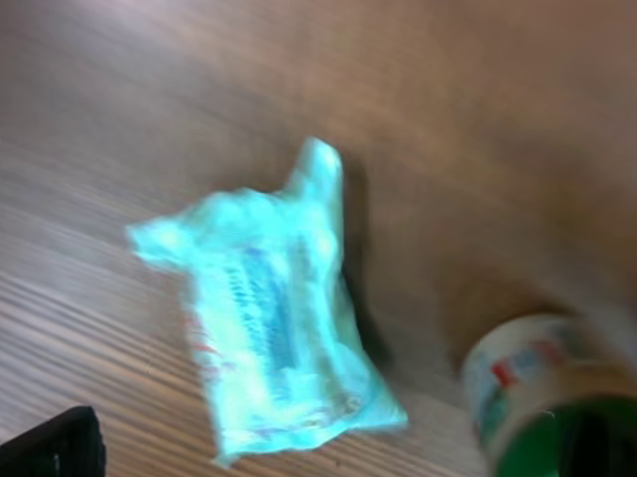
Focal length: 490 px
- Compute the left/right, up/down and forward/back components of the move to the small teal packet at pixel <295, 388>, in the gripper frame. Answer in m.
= left by 0.016 / down by 0.060 / forward by 0.082
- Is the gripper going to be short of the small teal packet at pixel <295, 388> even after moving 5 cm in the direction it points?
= yes
